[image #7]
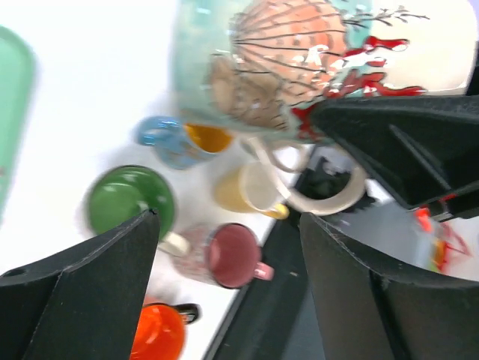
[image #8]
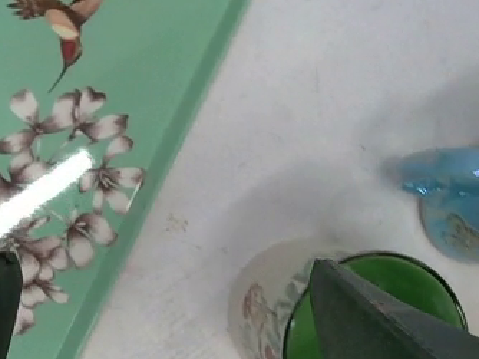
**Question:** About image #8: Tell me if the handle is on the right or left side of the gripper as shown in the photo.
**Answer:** Right.

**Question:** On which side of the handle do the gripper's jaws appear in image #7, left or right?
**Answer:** Right.

